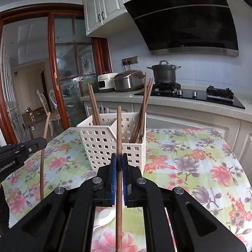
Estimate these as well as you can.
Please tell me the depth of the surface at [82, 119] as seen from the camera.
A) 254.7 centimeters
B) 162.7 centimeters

B)

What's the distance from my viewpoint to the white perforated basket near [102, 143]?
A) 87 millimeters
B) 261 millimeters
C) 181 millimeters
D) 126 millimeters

B)

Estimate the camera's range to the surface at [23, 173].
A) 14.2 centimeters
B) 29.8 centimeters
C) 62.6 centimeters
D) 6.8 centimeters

B)

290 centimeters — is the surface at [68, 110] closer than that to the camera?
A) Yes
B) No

A)

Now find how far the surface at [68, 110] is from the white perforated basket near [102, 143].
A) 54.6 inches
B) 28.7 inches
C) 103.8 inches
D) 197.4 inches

A)

